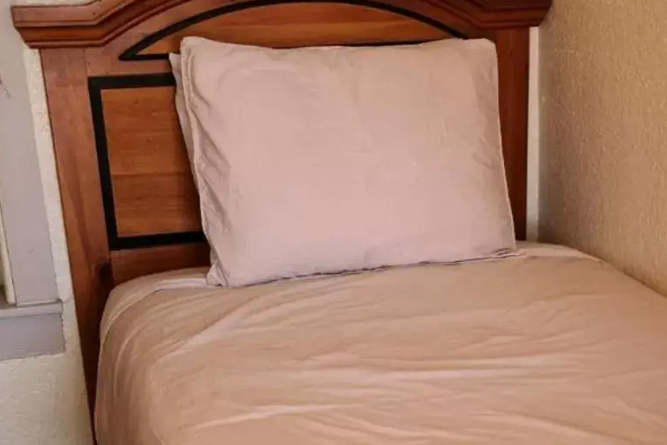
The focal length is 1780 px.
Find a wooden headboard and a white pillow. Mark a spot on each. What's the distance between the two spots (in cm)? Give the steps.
Wooden headboard: at (231, 7), depth ≈ 360.0 cm
White pillow: at (343, 156), depth ≈ 342.6 cm
Gap in the image plane ≈ 40.7 cm
Depth gap = 360.0 − 342.6 = 17.4 cm
Total distance = √(gap in the image plane² + depth gap²) = √(40.7² + 17.4²) = 44.3 cm
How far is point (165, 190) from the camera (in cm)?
360.4
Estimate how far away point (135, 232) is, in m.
3.612
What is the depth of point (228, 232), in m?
3.394
